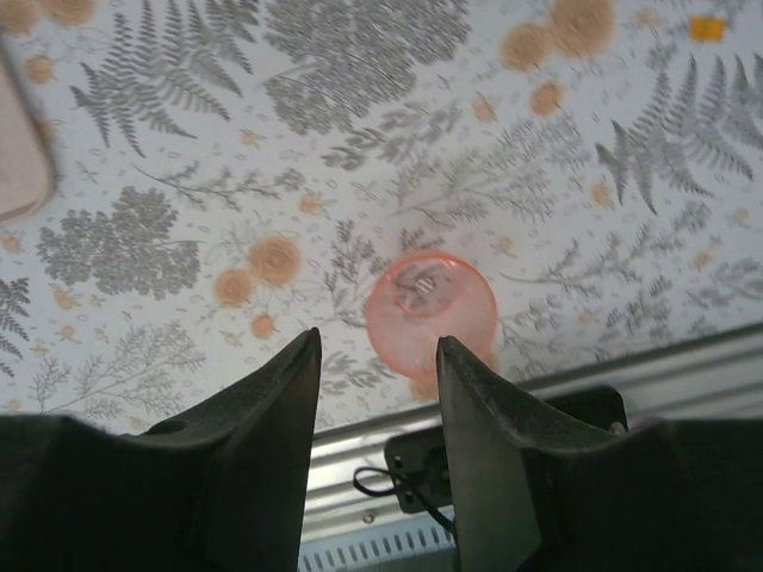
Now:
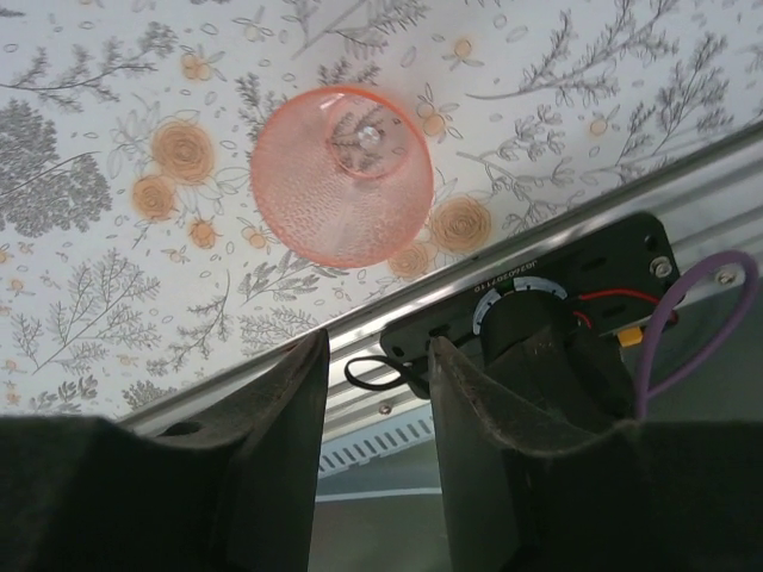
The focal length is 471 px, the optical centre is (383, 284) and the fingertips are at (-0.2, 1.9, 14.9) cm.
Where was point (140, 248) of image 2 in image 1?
[202, 325]
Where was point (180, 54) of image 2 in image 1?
[302, 193]
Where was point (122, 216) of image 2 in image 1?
[199, 295]
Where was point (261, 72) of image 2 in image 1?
[358, 220]
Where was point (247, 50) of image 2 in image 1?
[353, 204]
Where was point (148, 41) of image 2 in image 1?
[282, 178]
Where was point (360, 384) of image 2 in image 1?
[359, 487]
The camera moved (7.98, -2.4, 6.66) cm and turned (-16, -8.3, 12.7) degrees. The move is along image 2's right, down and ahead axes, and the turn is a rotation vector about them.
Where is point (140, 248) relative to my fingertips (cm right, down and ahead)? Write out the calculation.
Match in image 1: (202, 325)
Lens distortion: small
With the camera's turn undone = (202, 325) rotated by (16, 8.3, -12.7) degrees = (274, 225)
Disparity in x = 274 - 140 = 134 px
Pixels from centre = 274 - 383 = -109 px
Depth = (focal length * move right - pixels from centre * move ahead) / disparity = (471 * 7.98 - (-109) * 6.66) / 134 = (3758.58 - (-725.94)) / 134 = 4484.52 / 134 = 33.5 cm
Right of the camera: about -17.5 cm
Down from the camera: about -2.6 cm
Offset = (right, down, depth) - fingertips = (-17.5, -2.6, 33.5) - (-0.2, 1.9, 14.9) = (-17.3, -4.5, 18.6) cm
If I closed now, would that point be between the fingertips? no
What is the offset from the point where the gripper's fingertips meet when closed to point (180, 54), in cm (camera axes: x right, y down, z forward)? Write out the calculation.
Match in image 1: (302, 193)
Lens distortion: small
With the camera's turn undone = (302, 193) rotated by (16, 8.3, -12.7) degrees = (332, 64)
Disparity in x = 332 - 180 = 152 px
Pixels from centre = 332 - 383 = -51 px
Depth = (focal length * move right - pixels from centre * move ahead) / disparity = (471 * 7.98 - (-51) * 6.66) / 152 = (3758.58 - (-339.66)) / 152 = 4098.24 / 152 = 27.0 cm
Right of the camera: about -11.8 cm
Down from the camera: about -13.4 cm
Offset = (right, down, depth) - fingertips = (-11.8, -13.4, 27.0) - (-0.2, 1.9, 14.9) = (-11.6, -15.3, 12.1) cm
If I closed now, would that point be between the fingertips? no
